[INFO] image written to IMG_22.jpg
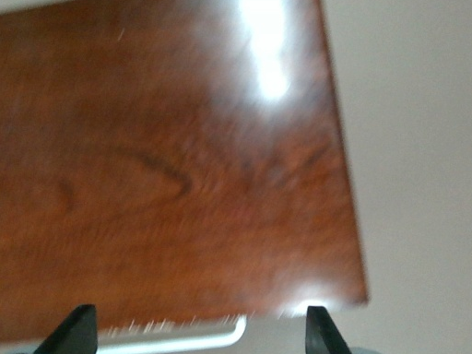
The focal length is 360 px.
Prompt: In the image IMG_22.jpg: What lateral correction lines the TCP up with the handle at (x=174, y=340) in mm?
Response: 34 to the left

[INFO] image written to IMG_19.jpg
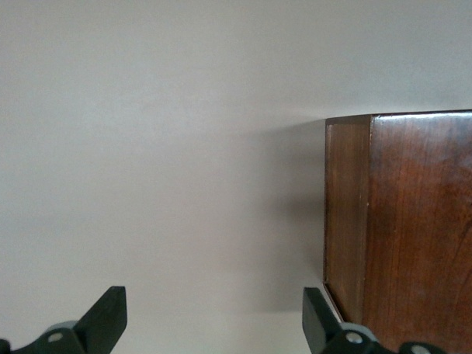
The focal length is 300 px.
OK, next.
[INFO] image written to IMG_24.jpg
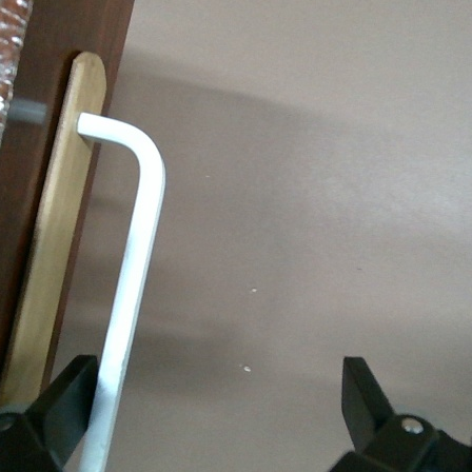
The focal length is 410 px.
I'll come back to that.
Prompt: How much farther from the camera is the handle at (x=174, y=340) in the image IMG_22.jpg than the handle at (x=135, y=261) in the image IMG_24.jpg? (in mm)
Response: 195

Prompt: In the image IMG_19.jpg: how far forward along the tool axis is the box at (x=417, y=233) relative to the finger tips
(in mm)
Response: 229

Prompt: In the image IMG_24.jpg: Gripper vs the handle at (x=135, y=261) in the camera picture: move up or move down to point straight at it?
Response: up

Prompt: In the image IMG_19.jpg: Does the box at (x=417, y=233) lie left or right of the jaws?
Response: right

